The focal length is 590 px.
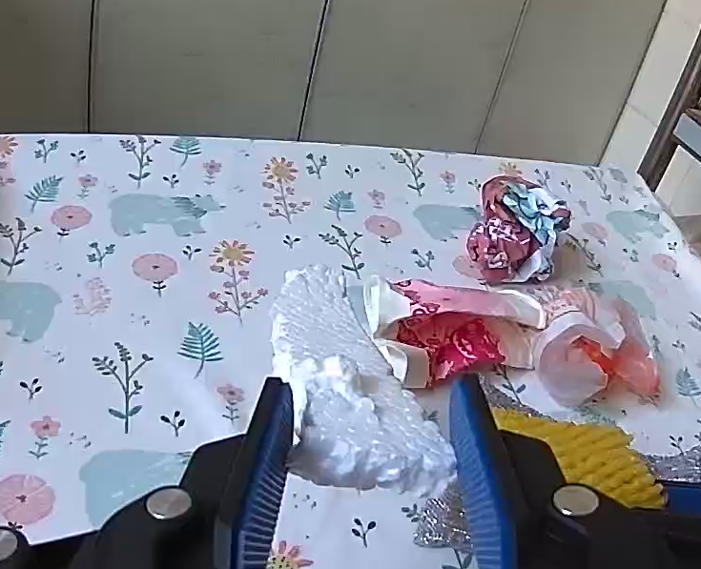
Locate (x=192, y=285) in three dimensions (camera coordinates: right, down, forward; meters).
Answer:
(-0.076, 0.001, 0.276)

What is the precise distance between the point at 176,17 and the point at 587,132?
952 millimetres

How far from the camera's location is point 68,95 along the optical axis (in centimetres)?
89.5

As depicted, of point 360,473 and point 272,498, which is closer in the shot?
point 272,498

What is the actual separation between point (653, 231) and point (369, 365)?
36.3 centimetres

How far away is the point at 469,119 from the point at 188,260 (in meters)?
1.00

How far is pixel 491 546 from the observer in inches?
3.14

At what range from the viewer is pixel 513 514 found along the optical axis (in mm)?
79

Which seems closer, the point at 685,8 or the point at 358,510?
the point at 358,510

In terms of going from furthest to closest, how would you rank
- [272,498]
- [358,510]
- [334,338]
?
[358,510]
[334,338]
[272,498]

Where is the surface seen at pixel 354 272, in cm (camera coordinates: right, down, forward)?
(0.2, -0.6, 31.0)

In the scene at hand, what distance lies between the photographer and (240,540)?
0.08 m

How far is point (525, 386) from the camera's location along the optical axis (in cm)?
27.4

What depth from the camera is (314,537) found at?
0.19 m

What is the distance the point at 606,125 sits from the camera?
4.185 ft

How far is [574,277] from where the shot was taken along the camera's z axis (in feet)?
1.17

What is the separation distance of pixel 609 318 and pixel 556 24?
3.316 ft

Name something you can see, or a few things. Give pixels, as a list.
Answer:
- white foam net [350, 395]
